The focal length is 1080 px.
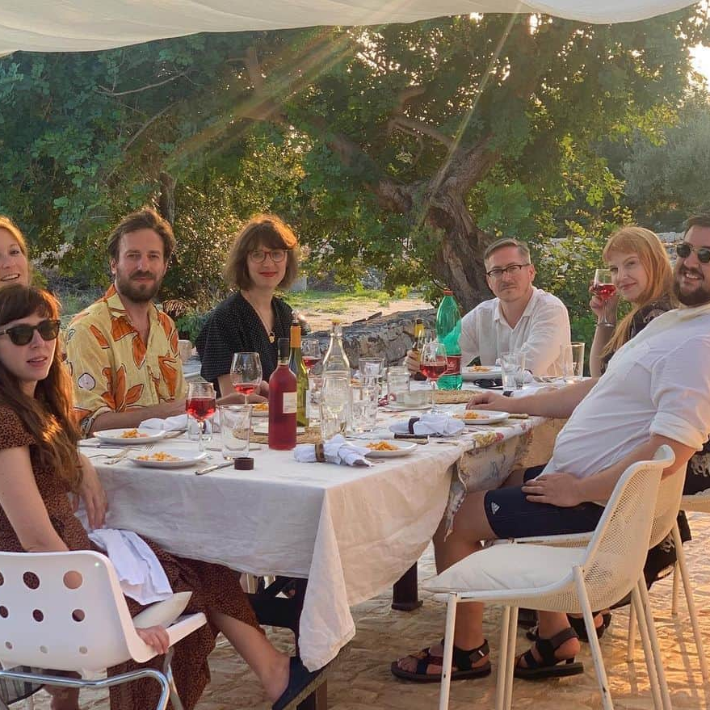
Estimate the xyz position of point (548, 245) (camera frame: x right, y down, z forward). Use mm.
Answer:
(1833, -1031, 10244)

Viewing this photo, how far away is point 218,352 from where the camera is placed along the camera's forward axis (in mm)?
4484

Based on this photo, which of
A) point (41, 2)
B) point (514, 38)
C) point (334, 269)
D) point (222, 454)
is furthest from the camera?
point (334, 269)

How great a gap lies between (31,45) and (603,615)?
351 cm

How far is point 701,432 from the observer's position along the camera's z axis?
3016 mm

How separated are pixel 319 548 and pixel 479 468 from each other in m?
0.95

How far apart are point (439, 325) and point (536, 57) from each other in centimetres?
397

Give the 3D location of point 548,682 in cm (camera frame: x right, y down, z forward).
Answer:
(65, 110, 361)

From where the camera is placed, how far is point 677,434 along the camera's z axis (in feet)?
9.79

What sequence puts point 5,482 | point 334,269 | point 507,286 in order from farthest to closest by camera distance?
point 334,269, point 507,286, point 5,482

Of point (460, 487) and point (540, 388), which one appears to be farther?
point (540, 388)

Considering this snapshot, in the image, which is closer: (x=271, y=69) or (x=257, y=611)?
(x=257, y=611)

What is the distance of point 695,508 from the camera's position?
387 cm

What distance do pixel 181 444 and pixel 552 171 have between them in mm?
6847

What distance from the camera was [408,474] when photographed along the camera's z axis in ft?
9.83

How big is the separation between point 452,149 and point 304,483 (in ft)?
22.3

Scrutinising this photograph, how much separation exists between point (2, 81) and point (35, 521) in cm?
639

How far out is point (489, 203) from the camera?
8993 mm

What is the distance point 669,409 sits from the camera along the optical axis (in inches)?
119

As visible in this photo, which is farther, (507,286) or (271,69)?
(271,69)

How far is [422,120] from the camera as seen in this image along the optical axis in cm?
952

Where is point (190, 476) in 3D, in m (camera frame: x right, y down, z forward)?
(-0.44, 0.32, 2.83)

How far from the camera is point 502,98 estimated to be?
8.80 meters
